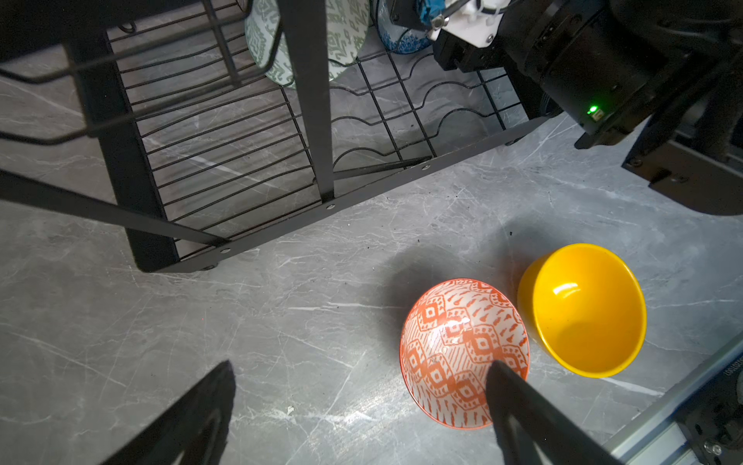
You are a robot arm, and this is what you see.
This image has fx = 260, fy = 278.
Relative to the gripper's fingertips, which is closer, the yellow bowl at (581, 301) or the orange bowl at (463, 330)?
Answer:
the orange bowl
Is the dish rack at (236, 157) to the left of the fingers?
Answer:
yes
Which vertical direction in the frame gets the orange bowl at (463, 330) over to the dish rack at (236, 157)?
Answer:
up
